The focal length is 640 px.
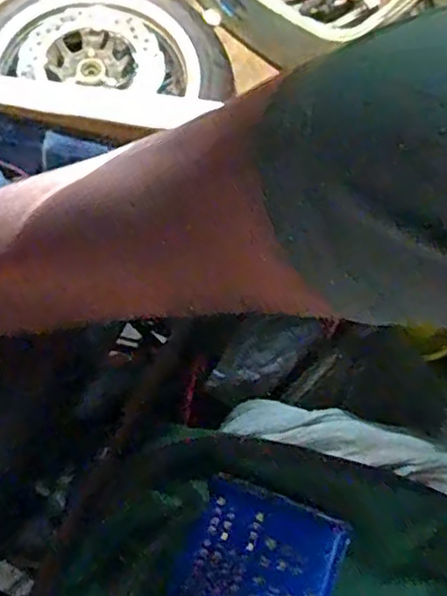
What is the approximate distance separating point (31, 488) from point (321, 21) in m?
1.033

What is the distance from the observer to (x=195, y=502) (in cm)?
33.4

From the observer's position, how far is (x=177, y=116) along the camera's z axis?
1.088m

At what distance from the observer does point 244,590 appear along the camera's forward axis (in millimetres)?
318

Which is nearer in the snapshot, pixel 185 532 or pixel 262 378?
pixel 185 532

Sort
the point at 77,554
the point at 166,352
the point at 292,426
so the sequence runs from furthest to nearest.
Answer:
the point at 166,352, the point at 292,426, the point at 77,554

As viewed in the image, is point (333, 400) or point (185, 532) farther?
point (333, 400)

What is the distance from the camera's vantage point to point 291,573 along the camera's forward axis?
31.8 centimetres

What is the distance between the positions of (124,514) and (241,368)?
12.3cm

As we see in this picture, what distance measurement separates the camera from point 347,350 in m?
0.423

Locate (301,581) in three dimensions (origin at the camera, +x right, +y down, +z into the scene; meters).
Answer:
(0.036, 0.139, 0.316)

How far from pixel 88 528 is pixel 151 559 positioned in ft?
0.121

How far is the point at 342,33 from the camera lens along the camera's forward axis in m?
1.140

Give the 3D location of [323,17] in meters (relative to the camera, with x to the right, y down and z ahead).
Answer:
(0.163, -0.476, 1.161)

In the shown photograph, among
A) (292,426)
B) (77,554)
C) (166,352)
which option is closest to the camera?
(77,554)

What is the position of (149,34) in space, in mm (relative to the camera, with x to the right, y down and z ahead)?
(-132, -449, 1117)

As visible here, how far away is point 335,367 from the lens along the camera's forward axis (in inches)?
16.30

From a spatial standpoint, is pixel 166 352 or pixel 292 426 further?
pixel 166 352

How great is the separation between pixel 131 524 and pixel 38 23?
3.313 feet

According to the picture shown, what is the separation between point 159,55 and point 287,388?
862mm

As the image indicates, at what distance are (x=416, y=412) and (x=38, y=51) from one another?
93.5cm

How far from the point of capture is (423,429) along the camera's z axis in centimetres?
37.4

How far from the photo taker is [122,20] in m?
1.115
